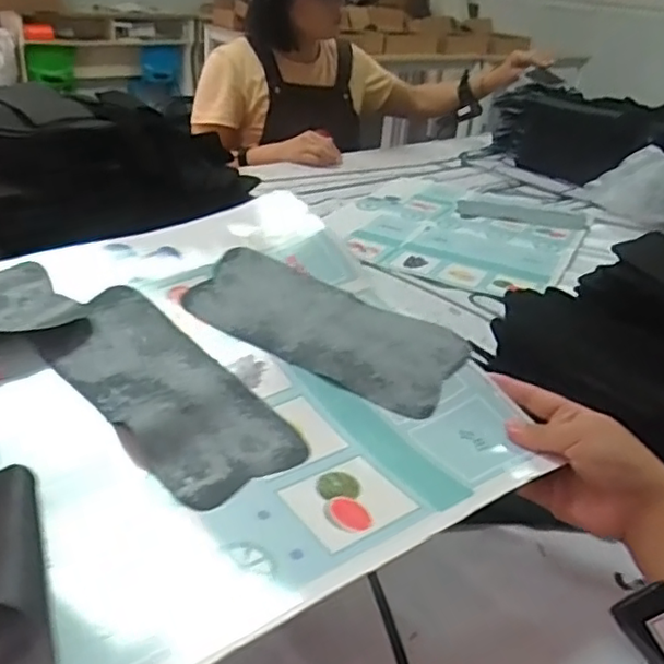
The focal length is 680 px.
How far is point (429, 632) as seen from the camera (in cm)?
45.5

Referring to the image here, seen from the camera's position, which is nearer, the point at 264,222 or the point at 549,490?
the point at 549,490

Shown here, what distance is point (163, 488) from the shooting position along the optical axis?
42.5 centimetres

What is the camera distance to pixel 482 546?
517 millimetres

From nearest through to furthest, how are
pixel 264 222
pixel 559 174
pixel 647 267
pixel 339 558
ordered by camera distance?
pixel 339 558, pixel 264 222, pixel 647 267, pixel 559 174

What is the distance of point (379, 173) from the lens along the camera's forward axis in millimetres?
1438

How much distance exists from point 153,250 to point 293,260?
12.6 centimetres

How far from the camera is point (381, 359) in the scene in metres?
0.542

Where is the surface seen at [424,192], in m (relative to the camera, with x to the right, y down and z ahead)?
(0.187, -0.282, 1.376)

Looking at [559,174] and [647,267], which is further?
[559,174]

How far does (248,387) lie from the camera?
1.661ft

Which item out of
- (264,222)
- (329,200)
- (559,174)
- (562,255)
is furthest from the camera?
(559,174)

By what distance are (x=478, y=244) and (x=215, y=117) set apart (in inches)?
31.64

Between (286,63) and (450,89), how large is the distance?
50.5 cm

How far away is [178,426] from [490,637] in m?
0.256

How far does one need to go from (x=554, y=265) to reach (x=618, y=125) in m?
0.683

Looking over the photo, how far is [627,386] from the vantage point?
2.130 feet

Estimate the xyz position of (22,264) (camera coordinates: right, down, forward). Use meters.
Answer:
(-0.257, -0.056, 0.565)

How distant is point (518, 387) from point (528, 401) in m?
0.014

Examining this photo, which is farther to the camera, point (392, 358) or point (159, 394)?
point (392, 358)

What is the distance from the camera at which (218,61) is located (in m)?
1.564

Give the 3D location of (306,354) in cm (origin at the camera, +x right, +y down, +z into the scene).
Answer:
(-2.1, 1.8, 54.7)

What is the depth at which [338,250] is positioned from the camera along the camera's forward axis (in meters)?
0.647
